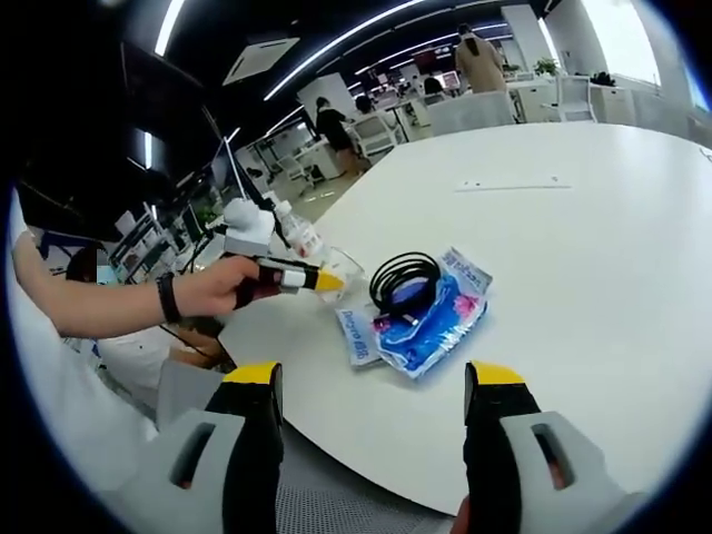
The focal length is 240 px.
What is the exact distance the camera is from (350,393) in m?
0.263

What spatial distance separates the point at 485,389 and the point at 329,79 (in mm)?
5573

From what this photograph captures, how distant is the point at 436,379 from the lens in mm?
231

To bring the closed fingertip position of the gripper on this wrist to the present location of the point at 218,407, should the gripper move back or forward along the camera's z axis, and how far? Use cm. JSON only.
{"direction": "back", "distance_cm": 6.6}

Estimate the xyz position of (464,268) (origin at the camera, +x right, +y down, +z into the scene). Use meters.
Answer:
(0.136, 0.011, 0.307)

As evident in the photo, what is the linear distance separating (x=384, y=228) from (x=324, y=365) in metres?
0.331

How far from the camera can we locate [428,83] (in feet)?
6.991

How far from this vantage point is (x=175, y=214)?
3657 mm

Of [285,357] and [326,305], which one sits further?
[326,305]

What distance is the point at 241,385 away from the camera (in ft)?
0.261

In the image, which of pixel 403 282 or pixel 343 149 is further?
pixel 343 149

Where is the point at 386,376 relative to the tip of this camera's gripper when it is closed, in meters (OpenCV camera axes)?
(0.014, 0.086, 0.135)

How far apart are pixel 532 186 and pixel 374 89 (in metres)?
3.680

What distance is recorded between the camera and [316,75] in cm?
381.8

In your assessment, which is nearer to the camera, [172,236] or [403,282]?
[403,282]

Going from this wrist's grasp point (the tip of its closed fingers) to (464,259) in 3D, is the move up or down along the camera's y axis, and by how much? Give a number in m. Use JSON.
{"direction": "up", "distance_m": 0.057}

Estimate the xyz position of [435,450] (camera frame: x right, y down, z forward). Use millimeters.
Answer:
(68, 187, 169)

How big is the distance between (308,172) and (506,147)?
448.4cm

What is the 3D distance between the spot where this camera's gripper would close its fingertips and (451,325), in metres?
0.155

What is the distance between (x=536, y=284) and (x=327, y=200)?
344.8 centimetres

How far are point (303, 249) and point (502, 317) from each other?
356mm

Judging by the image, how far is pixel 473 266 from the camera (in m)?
0.297

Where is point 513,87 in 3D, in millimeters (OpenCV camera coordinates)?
(1785, -2105, 1834)

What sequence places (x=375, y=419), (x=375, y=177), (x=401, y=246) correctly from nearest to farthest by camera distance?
(x=375, y=419)
(x=401, y=246)
(x=375, y=177)

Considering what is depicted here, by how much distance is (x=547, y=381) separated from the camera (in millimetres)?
163

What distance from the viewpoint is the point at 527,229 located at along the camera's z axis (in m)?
0.327

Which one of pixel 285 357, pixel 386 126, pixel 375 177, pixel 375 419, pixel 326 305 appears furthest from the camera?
pixel 386 126
